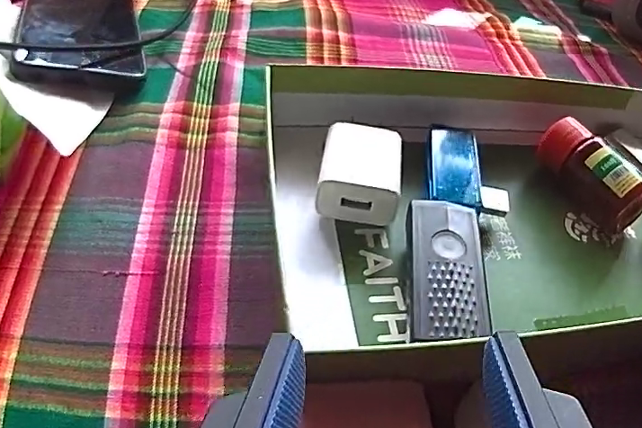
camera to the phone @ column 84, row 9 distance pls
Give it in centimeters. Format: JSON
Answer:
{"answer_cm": 28.5}
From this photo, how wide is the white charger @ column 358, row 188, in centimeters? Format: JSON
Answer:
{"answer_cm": 3.2}
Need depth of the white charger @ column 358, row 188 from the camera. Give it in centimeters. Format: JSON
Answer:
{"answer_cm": 21.5}
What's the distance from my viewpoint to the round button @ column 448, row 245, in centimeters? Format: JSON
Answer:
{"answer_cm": 19.6}
